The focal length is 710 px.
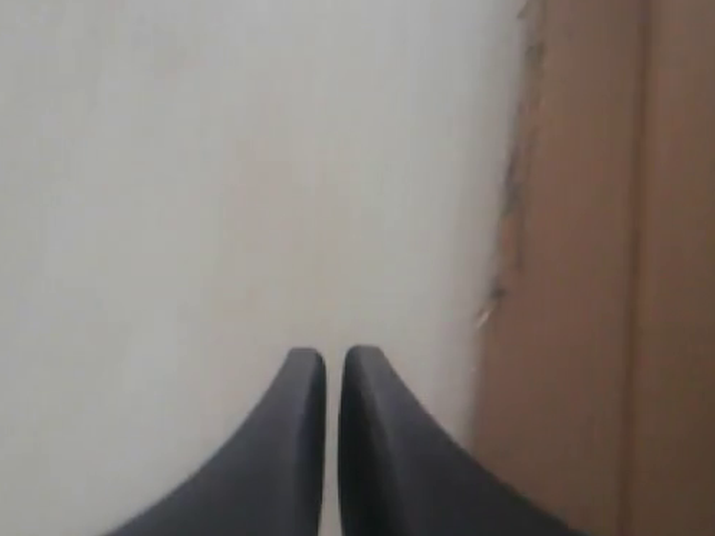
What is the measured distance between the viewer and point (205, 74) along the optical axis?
0.413 m

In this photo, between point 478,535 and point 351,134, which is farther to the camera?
point 351,134

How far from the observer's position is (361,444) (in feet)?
0.296

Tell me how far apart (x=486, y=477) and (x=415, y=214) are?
12.28 inches

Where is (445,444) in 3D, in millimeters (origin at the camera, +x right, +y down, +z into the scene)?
(10, 21, 85)

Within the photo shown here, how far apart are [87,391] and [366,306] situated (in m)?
0.145

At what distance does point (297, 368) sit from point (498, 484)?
0.131 ft

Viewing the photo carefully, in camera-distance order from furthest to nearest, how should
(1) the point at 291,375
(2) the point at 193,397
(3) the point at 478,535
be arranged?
(2) the point at 193,397
(1) the point at 291,375
(3) the point at 478,535

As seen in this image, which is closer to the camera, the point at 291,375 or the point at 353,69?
the point at 291,375

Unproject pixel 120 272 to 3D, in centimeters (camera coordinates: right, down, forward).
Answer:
(-12.5, 0.2, 37.1)

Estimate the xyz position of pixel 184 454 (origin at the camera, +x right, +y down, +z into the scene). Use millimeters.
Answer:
(-83, 90, 342)

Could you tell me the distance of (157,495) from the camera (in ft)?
1.101

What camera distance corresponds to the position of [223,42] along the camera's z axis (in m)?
0.421

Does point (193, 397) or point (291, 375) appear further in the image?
point (193, 397)

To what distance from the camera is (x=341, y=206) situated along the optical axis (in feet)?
1.268

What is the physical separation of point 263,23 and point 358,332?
7.90 inches

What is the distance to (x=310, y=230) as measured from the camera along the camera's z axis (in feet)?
1.252

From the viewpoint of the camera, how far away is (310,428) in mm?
89

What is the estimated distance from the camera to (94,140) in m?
0.397

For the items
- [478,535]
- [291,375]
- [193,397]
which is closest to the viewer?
[478,535]

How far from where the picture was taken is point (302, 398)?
96mm

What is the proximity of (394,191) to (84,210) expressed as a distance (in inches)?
6.71

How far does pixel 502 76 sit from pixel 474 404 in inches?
7.53
